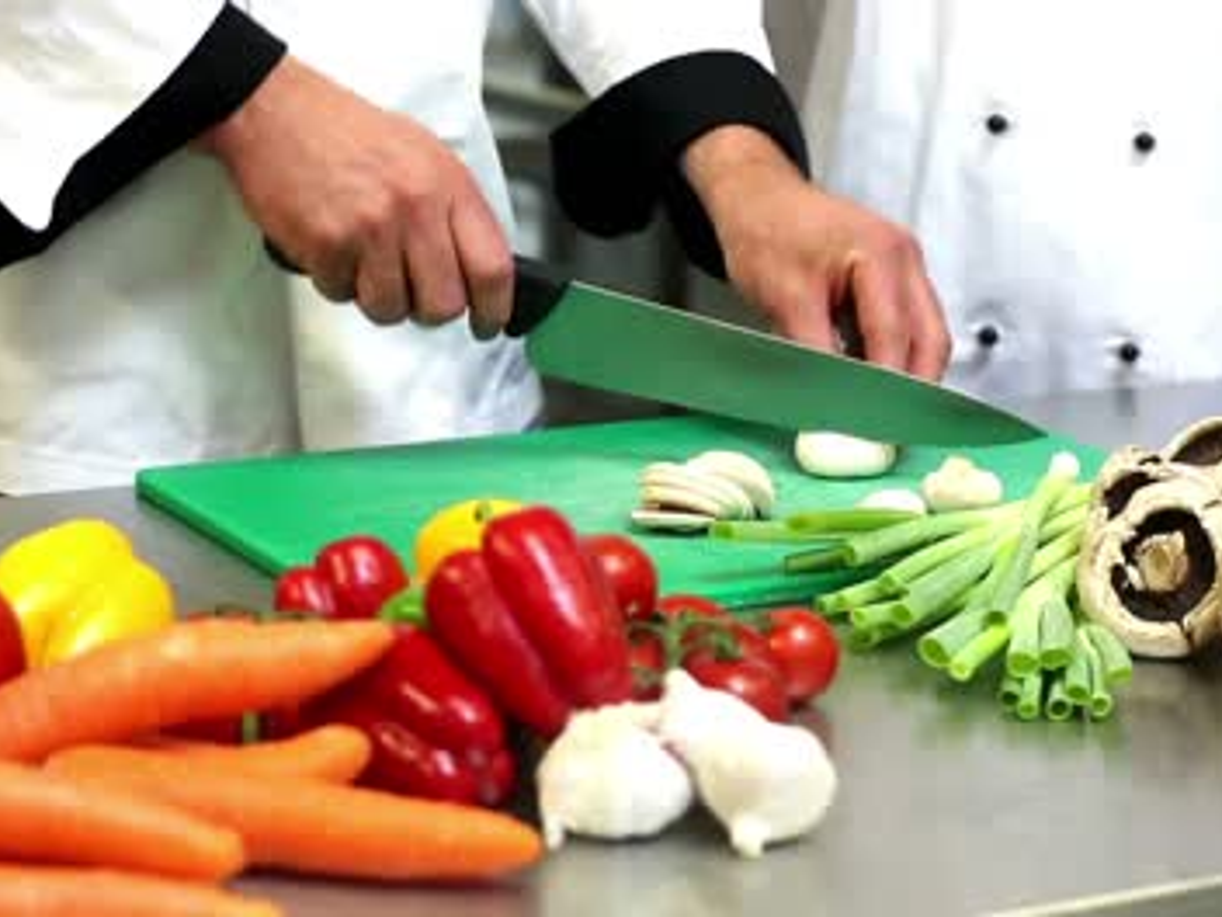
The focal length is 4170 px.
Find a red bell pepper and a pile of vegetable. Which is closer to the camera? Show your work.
Red bell pepper: pixel (532, 620), depth ≈ 143.2 cm
Pile of vegetable: pixel (966, 581), depth ≈ 166.6 cm
Comparison: 143.2 < 166.6
Closer to the camera: red bell pepper
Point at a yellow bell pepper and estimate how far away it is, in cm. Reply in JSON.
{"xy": [78, 588], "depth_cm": 150.3}
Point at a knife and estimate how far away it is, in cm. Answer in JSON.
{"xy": [734, 366], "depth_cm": 194.0}
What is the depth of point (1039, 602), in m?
1.615
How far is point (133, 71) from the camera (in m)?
1.871
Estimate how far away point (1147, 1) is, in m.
2.346
